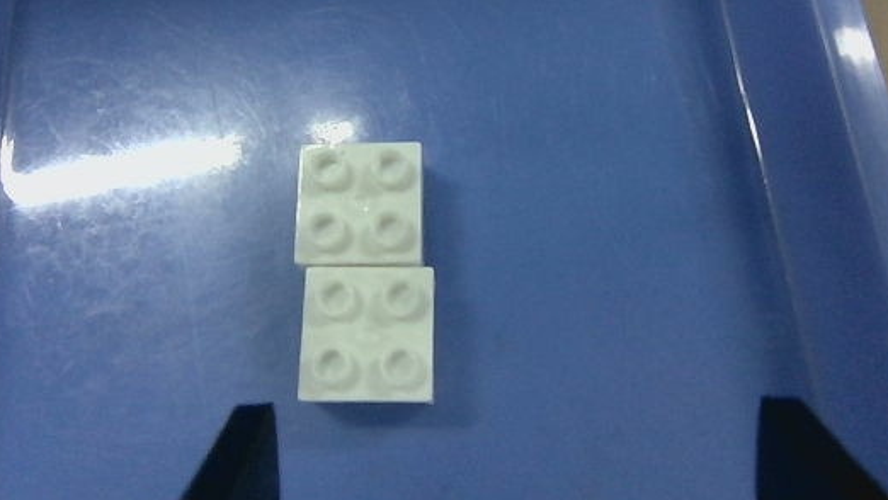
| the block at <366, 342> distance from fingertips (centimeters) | 4.5 |
